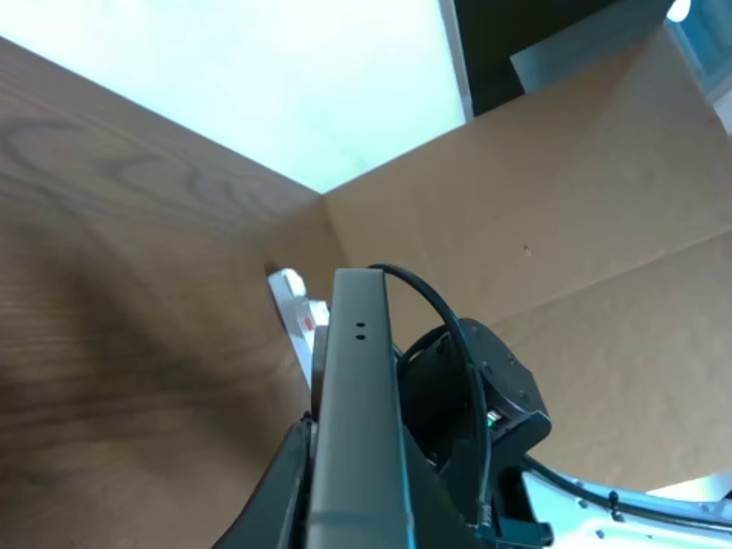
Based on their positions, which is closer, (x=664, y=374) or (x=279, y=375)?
(x=279, y=375)

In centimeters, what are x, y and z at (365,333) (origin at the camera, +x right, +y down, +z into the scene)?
(0.0, 1.2, 10.5)

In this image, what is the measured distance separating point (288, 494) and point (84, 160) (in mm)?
466

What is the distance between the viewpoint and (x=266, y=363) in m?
0.604

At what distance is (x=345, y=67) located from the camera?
68.9 centimetres

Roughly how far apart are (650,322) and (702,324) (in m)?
0.087

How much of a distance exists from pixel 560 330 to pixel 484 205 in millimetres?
298

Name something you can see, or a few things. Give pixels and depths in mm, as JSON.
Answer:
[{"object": "cardboard wall", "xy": [560, 199], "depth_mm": 1001}, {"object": "phone", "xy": [354, 395], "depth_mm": 87}]

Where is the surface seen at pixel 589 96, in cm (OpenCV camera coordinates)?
(45.2, -36.0, 100.0)

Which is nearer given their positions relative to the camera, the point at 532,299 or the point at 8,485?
the point at 8,485

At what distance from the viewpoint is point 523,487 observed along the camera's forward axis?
0.300 metres

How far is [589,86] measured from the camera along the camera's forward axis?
3.288ft

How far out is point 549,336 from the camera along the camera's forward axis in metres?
0.985

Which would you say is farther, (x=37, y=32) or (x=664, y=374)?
(x=664, y=374)

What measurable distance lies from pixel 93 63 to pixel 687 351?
40.49 inches

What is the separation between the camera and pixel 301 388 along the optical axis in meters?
0.667

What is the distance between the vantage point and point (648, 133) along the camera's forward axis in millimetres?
961

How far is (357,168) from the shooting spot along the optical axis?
3.630ft
